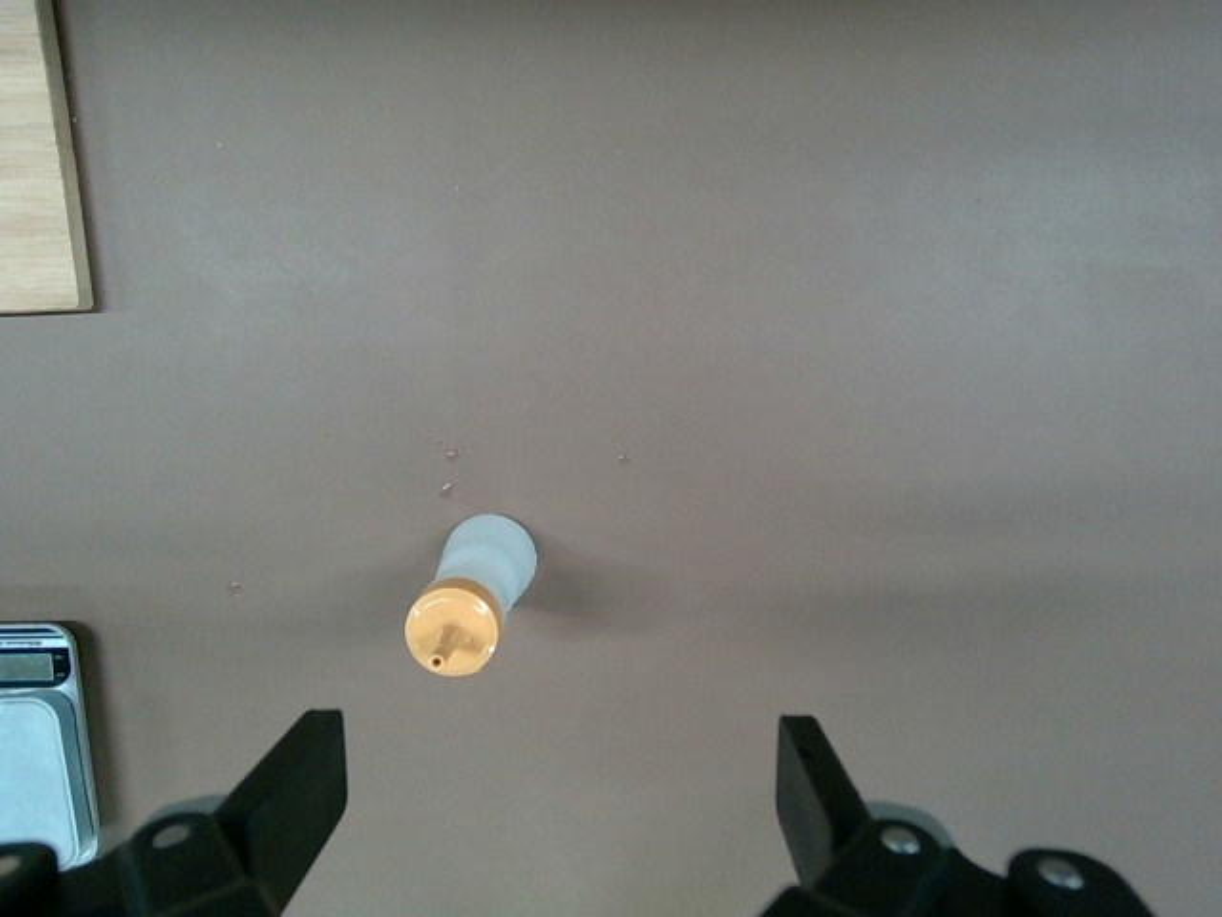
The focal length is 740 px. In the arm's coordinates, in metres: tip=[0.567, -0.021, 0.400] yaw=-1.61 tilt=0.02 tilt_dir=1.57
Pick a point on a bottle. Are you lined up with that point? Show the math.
Bottle: at (468, 595)
Going straight down, the gripper lands at: (609, 478)
Offset right in the picture ≈ -0.074 m
Offset up in the picture ≈ -0.042 m
Picture right, in the arm's axes = (cos(yaw), sin(yaw)) = (cos(-1.61), sin(-1.61)) = (-0.039, -0.999)
Picture up, in the arm's axes = (-sin(yaw), cos(yaw)) = (0.999, -0.039)
Move = offset right · picture right + offset up · picture up = -0.074 · (-0.039, -0.999) + (-0.042) · (0.999, -0.039) = (-0.039, 0.076) m
Goal = tip + move = (0.567, -0.021) + (-0.039, 0.076) = (0.528, 0.055) m
Distance to move = √((-0.039)² + 0.076²) = 0.085 m
Lined up (within 0.02 m)? 0.085 ≥ 0.02, so no
